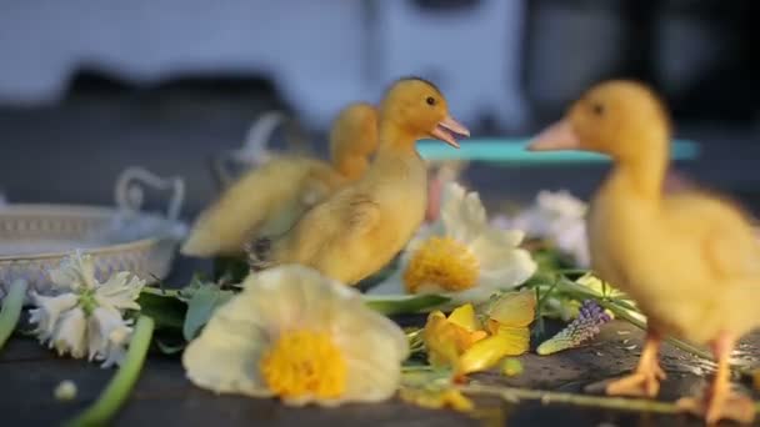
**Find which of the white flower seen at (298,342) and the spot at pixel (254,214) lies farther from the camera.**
the spot at pixel (254,214)

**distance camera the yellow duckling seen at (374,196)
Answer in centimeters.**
89.7 centimeters

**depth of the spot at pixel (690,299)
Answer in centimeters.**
79.2 centimeters

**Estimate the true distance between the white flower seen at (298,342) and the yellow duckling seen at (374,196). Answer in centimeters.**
12.4 centimeters

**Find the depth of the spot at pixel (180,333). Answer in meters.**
0.907 meters

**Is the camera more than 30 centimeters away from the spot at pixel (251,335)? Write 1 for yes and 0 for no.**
1

